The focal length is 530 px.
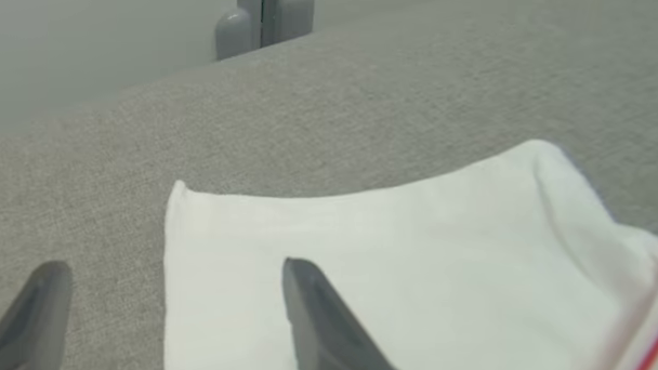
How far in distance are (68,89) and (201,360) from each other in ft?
1.412

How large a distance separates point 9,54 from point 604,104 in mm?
434

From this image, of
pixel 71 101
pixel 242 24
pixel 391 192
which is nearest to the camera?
pixel 391 192

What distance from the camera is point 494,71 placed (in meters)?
0.250

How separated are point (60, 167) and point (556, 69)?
20.7 cm

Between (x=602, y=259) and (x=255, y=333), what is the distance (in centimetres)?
9.0

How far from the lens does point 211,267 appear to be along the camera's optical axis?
0.509 feet

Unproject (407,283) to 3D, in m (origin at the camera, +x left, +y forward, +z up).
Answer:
(-0.021, 0.154, -0.028)

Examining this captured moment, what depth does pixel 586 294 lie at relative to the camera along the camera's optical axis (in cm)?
14.9

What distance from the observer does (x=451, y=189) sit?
18.0 centimetres

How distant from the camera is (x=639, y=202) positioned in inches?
7.56

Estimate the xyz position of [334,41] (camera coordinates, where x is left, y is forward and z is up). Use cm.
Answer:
(-0.1, 27.6, 6.9)

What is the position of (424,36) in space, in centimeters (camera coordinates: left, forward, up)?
(-4.3, 27.7, 6.9)

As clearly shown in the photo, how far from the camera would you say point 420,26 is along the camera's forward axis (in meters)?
0.287

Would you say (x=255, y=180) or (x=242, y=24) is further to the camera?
(x=242, y=24)

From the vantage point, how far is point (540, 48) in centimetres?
26.7

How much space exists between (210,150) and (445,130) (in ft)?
0.286

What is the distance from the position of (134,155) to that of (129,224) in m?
0.040

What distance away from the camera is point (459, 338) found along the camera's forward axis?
5.57 inches

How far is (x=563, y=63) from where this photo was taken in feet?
0.839

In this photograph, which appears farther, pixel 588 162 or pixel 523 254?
pixel 588 162

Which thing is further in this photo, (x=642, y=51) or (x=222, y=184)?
(x=642, y=51)

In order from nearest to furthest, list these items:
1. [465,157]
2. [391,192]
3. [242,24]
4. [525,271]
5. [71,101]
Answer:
[525,271] < [391,192] < [465,157] < [71,101] < [242,24]
